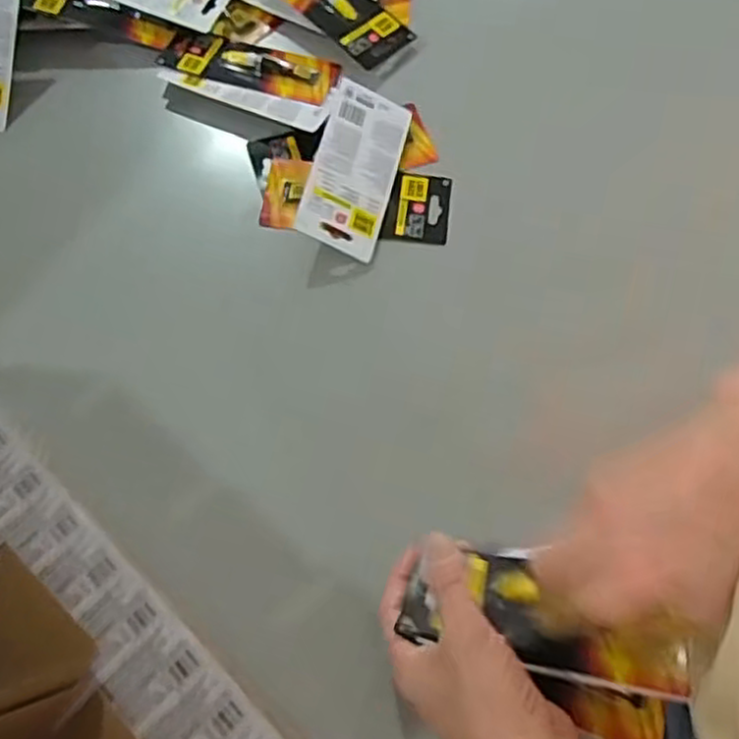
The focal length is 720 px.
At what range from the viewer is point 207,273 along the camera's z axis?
64.0cm

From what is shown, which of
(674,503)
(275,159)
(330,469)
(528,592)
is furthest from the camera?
(275,159)

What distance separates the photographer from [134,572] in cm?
44.4

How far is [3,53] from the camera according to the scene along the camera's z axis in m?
0.615

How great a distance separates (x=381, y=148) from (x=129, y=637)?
41.3 centimetres

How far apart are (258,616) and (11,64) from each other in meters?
0.509

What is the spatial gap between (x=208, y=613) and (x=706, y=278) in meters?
0.517

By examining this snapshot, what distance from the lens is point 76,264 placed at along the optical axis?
0.635 meters

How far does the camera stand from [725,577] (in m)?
0.333

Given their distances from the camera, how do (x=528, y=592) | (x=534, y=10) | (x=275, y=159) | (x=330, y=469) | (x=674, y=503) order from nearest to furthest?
(x=674, y=503) < (x=528, y=592) < (x=330, y=469) < (x=275, y=159) < (x=534, y=10)

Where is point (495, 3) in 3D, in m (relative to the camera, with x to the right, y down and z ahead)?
(0.124, -0.359, 0.691)

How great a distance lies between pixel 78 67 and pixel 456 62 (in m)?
0.350

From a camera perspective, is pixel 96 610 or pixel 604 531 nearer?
pixel 604 531

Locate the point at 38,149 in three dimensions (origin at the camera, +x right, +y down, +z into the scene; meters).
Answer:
(-0.291, -0.194, 0.629)

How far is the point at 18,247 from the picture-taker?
62.8 centimetres

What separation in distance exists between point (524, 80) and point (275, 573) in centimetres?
49.6

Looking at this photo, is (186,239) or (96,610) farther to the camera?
(186,239)

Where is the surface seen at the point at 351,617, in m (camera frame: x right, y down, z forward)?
(-0.012, 0.167, 0.494)

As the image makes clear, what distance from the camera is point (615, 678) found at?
394mm

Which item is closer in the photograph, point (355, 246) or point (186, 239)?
point (355, 246)

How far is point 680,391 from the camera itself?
1.978ft

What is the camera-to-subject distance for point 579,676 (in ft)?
1.303

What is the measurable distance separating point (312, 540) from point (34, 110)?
450mm
